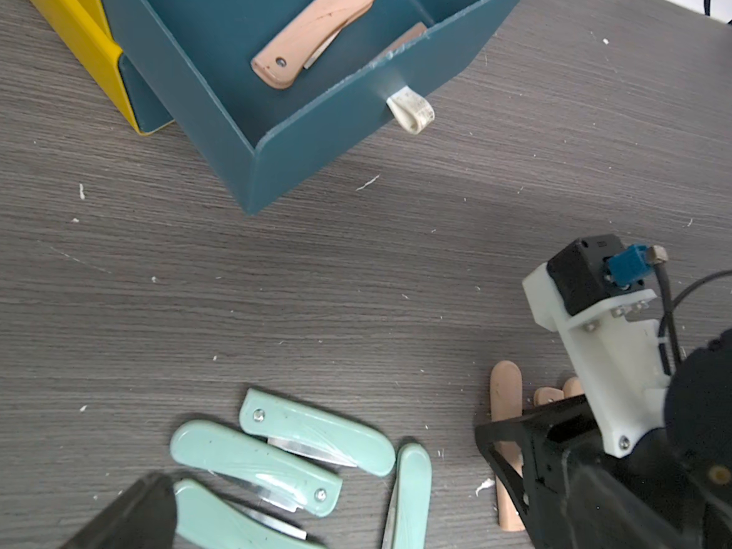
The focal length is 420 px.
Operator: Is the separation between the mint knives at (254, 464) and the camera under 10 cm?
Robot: no
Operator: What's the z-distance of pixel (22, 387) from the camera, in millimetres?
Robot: 220 mm
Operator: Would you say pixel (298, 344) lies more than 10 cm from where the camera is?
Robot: yes
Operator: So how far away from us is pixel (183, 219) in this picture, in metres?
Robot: 0.270 m
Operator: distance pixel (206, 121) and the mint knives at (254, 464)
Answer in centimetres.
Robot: 17.1 cm
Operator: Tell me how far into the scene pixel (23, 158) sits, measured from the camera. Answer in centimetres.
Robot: 25.0 cm
